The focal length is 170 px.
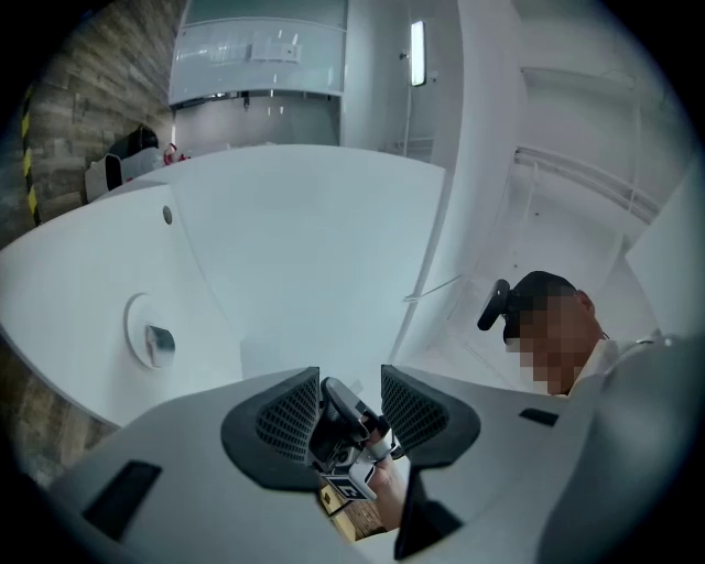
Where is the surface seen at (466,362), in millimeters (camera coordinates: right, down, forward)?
(1842, 1314, 2261)

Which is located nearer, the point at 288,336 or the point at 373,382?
the point at 288,336

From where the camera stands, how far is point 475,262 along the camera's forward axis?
1.860 m

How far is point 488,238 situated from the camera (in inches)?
66.77

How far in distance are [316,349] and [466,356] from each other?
2.406 meters

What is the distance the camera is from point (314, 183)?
0.643 m

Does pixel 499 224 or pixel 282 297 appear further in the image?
pixel 499 224

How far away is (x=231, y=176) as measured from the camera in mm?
472

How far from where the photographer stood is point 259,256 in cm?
69.0

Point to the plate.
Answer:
(137, 323)

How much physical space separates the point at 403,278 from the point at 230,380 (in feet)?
4.255

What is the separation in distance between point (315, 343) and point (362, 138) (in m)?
2.947

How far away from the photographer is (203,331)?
47.7 cm

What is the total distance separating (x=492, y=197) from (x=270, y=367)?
8.625 feet

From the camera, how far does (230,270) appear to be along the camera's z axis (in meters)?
0.650

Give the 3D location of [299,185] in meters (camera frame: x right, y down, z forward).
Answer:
(-0.228, -0.406, 0.618)

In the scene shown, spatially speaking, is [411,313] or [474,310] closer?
[411,313]

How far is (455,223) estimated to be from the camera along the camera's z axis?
1.212m
